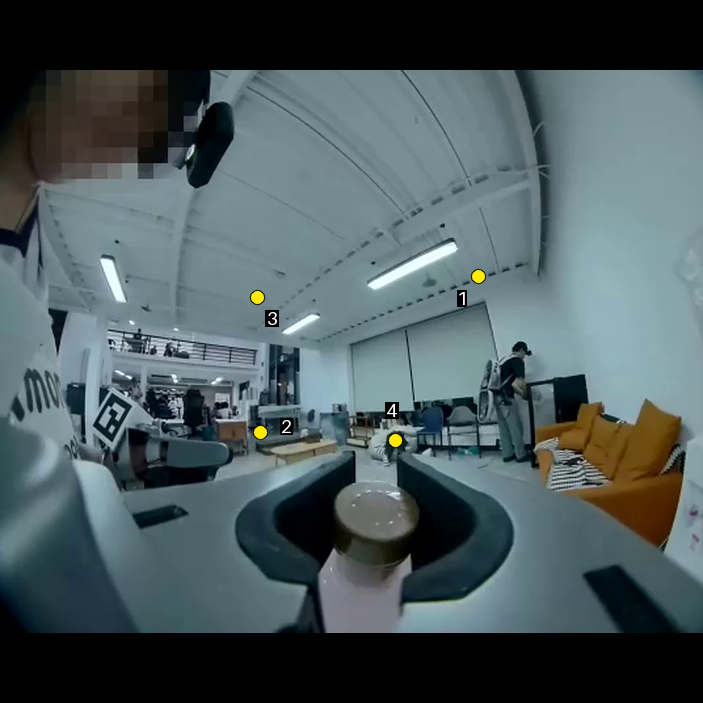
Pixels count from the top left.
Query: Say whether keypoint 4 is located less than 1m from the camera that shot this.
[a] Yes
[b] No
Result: b
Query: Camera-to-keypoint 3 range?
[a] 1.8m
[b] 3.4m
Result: b
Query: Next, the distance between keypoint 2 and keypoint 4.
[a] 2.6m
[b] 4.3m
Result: b
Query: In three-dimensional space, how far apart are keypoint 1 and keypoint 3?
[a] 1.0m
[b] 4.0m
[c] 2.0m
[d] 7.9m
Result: b
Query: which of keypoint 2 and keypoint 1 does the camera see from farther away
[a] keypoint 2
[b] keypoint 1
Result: a
